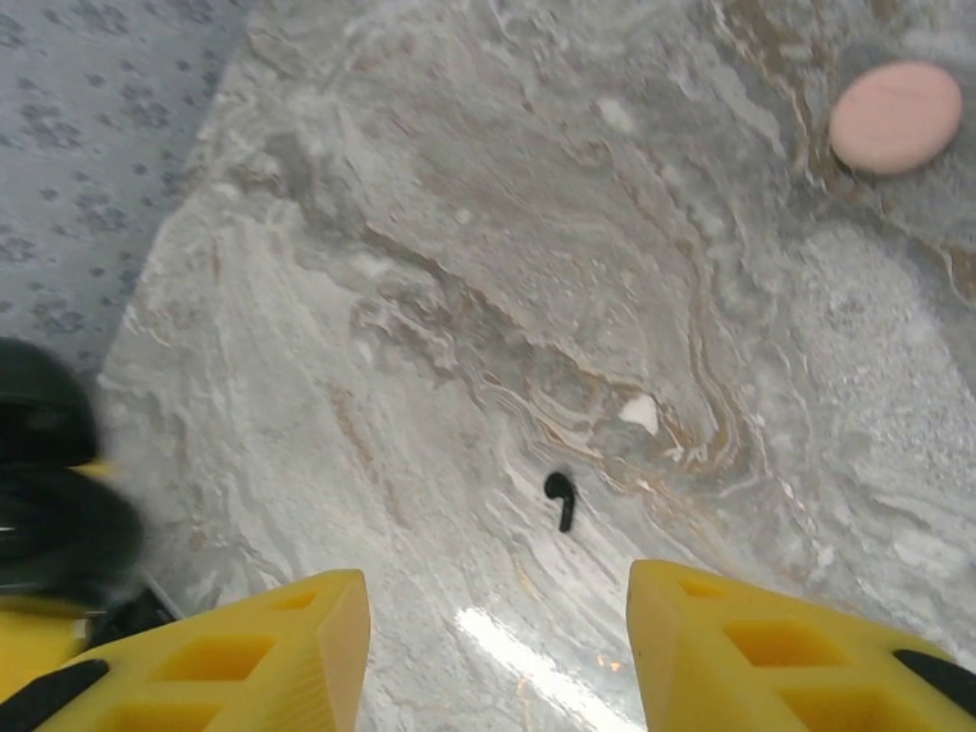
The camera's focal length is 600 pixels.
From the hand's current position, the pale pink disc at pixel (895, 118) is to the right.
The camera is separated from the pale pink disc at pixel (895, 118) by 25.9 centimeters.
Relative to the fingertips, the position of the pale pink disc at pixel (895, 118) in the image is higher.
